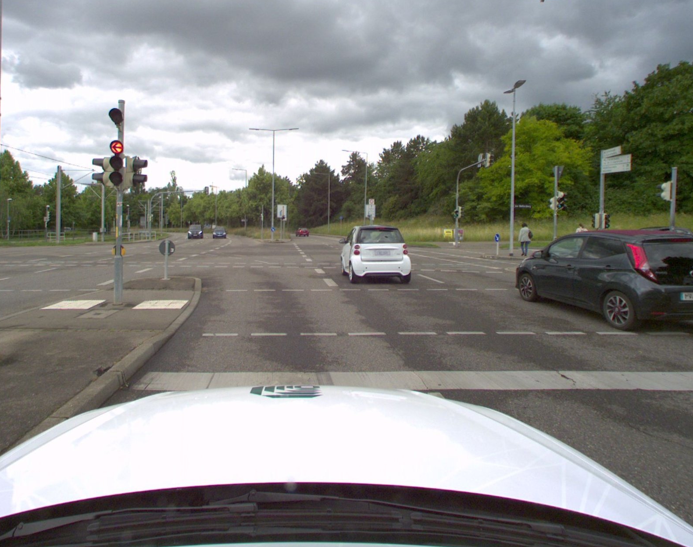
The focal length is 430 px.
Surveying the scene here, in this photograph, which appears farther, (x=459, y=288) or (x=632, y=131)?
(x=632, y=131)

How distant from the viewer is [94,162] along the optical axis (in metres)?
7.25

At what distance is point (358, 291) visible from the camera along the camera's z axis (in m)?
9.91

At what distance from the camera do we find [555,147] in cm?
4904

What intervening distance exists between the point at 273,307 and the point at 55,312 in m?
3.87

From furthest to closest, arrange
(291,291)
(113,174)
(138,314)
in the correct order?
(291,291) → (113,174) → (138,314)

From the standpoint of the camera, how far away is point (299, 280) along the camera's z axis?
1180 centimetres

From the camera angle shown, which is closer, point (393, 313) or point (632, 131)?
point (393, 313)

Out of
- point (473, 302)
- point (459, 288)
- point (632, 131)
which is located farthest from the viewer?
point (632, 131)

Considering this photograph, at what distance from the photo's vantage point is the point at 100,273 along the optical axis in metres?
13.1

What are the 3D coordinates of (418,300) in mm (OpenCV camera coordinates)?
(1357, 501, 8937)

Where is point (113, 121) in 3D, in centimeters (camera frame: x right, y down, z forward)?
(-425, -272, 697)

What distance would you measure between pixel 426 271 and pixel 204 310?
9055 mm

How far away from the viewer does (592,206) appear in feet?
160

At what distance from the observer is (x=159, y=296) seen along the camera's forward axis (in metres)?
8.56

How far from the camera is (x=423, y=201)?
69.3m

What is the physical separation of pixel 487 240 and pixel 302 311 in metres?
34.2

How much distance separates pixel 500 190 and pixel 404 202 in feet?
79.0

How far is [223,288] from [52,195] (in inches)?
2707

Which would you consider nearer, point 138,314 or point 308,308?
point 138,314

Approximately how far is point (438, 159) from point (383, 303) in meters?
54.5

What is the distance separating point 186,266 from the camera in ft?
52.0

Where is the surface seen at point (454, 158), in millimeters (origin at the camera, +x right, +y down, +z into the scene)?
(13160, -14522, 55354)
